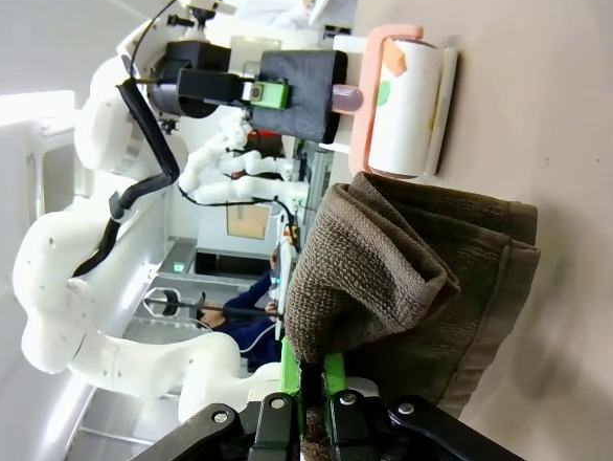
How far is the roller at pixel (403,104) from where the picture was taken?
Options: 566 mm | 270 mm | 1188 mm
270 mm
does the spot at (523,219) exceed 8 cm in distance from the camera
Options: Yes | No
Yes
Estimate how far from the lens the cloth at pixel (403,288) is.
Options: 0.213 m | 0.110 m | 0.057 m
0.110 m
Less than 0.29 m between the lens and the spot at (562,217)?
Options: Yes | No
Yes
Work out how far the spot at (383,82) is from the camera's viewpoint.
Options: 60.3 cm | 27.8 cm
27.8 cm
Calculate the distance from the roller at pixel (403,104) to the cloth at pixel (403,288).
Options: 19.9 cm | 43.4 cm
19.9 cm
